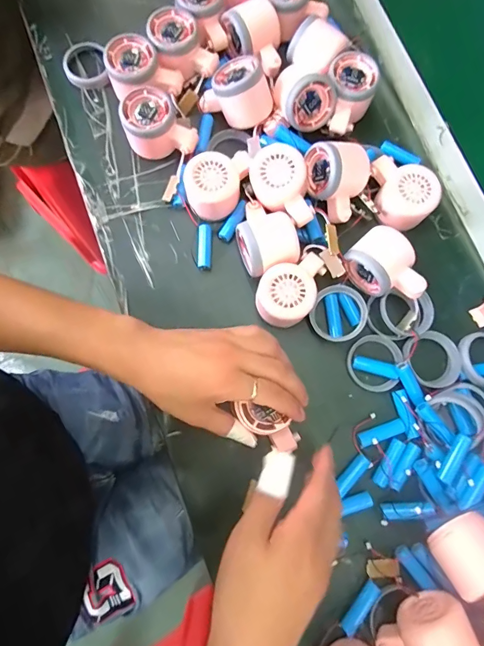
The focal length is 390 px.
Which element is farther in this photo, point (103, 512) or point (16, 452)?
point (103, 512)

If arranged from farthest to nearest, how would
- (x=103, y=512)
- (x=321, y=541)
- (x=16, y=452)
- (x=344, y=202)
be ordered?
(x=103, y=512)
(x=344, y=202)
(x=16, y=452)
(x=321, y=541)

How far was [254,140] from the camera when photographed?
43.9cm

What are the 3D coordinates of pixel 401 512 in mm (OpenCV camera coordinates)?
(157, 185, 385)

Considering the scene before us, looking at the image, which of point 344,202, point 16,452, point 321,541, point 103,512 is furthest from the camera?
point 103,512

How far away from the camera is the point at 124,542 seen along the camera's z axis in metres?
0.49

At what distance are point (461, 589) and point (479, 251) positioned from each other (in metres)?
0.34

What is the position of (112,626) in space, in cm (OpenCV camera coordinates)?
(-34.4, 80.3, 106.3)

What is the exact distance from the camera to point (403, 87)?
47.4cm

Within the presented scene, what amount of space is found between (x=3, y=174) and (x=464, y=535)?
1.30m

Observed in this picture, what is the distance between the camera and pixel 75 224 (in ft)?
3.55

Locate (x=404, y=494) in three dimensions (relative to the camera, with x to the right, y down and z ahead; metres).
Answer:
(0.165, 0.173, 0.396)

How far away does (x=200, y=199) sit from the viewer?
1.307ft

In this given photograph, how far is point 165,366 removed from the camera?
0.33 meters

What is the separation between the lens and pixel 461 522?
350mm

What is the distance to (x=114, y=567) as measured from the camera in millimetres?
480

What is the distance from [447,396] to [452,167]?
275 mm

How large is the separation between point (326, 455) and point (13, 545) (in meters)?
0.29

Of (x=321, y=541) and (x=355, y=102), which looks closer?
(x=321, y=541)

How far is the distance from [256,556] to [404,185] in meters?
0.37

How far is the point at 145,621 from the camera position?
3.350ft

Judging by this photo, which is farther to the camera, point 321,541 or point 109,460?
point 109,460
